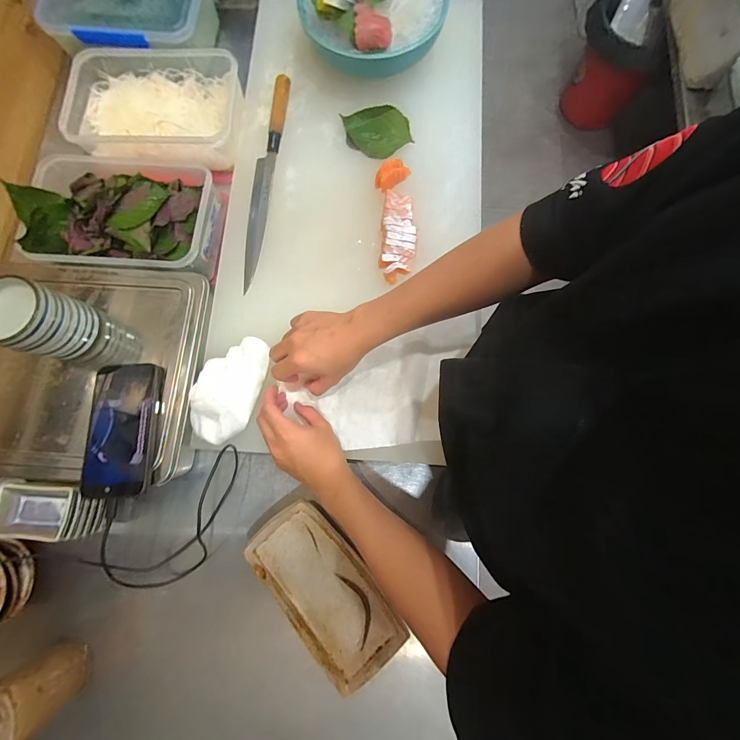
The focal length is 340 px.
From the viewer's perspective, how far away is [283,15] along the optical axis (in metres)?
0.616

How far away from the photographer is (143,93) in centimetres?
55.5

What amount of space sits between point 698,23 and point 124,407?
1.811m

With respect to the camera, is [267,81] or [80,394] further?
[267,81]

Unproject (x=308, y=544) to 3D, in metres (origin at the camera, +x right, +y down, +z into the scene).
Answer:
(-0.082, 0.231, 0.448)

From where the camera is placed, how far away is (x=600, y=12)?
4.211 feet

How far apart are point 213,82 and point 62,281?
404mm

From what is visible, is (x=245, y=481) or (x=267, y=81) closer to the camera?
(x=245, y=481)

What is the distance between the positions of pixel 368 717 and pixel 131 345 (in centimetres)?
62.9

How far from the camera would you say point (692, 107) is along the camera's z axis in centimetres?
108.5

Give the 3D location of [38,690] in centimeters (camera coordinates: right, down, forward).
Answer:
(-36.7, 35.5, 37.4)

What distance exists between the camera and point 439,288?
358 millimetres

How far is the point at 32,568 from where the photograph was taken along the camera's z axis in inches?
17.04

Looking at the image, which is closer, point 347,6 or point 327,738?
point 327,738

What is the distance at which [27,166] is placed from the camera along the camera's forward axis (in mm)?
921

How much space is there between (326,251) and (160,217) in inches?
9.80

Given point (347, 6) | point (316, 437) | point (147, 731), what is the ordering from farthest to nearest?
point (347, 6)
point (147, 731)
point (316, 437)

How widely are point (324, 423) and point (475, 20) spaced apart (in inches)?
29.45

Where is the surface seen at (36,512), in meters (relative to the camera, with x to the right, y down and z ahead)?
(-0.399, 0.171, 0.404)

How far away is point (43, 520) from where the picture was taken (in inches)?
15.89

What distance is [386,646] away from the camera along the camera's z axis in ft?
1.364

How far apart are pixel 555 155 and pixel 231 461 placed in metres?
1.860

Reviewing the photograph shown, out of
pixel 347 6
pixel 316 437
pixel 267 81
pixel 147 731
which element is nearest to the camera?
pixel 316 437
